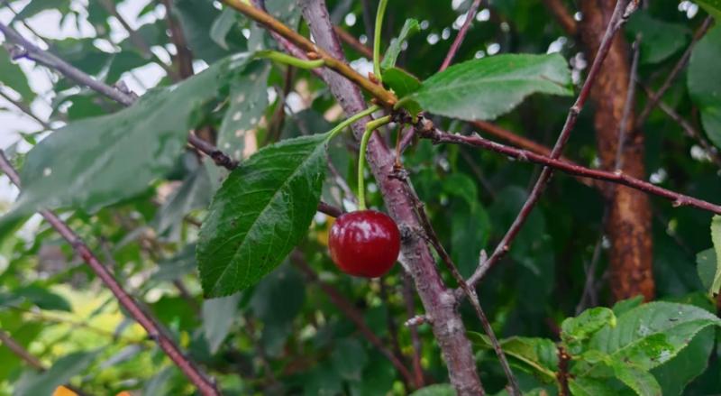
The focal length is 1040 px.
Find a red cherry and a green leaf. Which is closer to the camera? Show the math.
Red cherry: at (364, 243), depth ≈ 31.0 cm
Green leaf: at (491, 85), depth ≈ 25.7 cm
Depths: 25.7 < 31.0
Answer: green leaf
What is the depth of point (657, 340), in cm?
32.4
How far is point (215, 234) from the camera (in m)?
0.300
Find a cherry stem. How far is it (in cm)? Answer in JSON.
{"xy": [363, 158], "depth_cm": 30.5}
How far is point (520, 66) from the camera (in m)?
0.260
